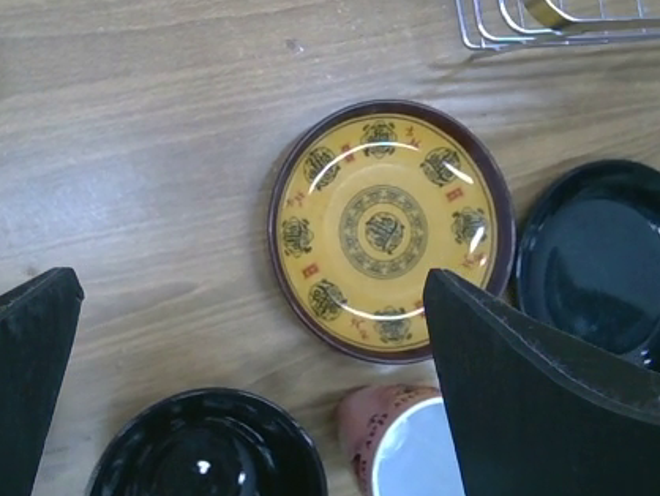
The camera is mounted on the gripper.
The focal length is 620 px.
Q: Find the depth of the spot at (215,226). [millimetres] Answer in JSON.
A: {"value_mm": 346}
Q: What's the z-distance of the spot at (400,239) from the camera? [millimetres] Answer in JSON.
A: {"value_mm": 376}
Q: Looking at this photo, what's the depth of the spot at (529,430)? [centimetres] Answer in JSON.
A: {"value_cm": 9.4}
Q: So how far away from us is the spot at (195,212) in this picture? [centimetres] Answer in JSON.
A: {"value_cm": 34.3}
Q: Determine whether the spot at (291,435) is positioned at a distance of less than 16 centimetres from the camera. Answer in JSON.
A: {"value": false}
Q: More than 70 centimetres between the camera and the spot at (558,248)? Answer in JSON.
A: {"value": false}
